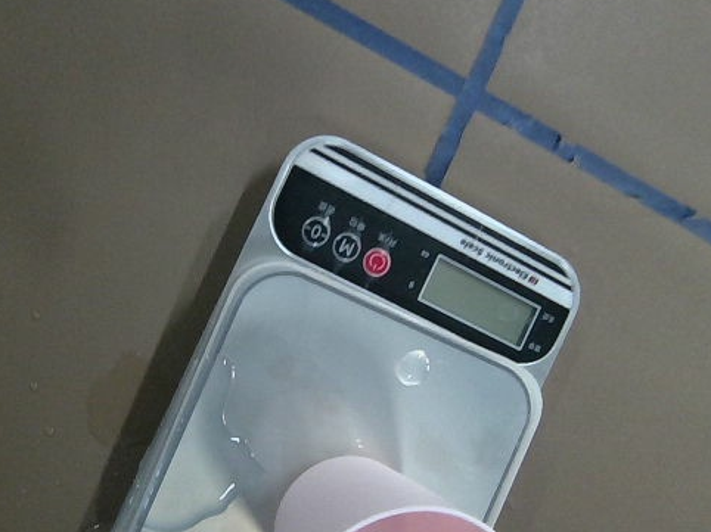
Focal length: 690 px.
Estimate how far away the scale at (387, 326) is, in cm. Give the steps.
Real span: about 15.2 cm
Edge pixels: (197, 352), (504, 495)
Span in the image = sqrt((504 - 197)^2 + (495 - 352)^2) = 339 px
Distance = focal length * real span / span in the image = 690 * 15.2 / 339 = 30.9 cm
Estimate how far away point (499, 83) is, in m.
0.314
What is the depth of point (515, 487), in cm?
33.4
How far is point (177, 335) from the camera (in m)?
0.294
